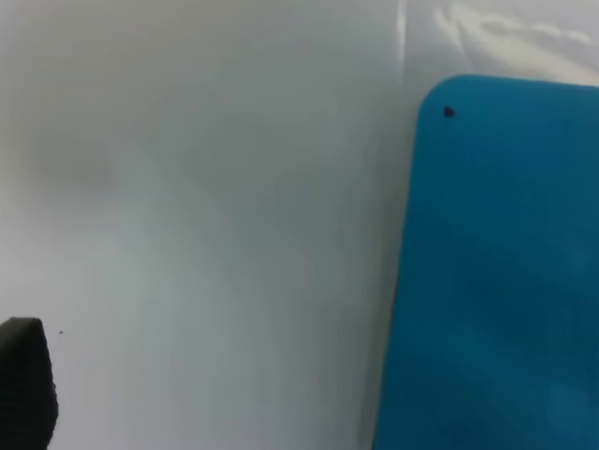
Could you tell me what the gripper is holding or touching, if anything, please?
Nothing that can be seen.

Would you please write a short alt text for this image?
Close-up of a blue, round-cornered object on a whitish surface.

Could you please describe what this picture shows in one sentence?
A flat blue item with rounded corners and a small dark spot near one corner lies on a pale, slightly shiny surface, with a black shape at the lower left edge.

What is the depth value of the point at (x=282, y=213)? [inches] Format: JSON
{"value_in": 6.4}

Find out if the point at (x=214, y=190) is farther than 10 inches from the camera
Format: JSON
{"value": false}

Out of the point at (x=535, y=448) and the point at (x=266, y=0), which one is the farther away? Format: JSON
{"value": "point at (x=266, y=0)"}

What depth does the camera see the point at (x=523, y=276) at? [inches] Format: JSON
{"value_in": 5.4}

